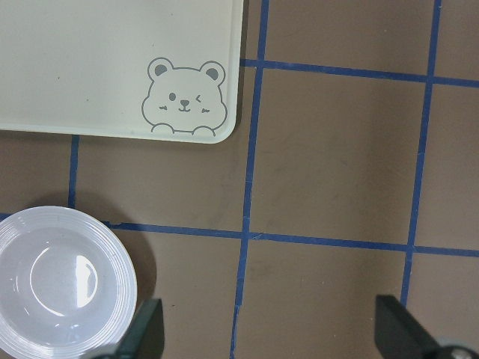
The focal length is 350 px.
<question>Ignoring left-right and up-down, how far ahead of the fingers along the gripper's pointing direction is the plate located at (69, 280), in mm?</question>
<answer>315 mm</answer>
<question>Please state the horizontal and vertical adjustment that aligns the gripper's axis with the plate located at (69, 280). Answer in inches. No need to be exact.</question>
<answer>Left 10 in, down 5 in</answer>
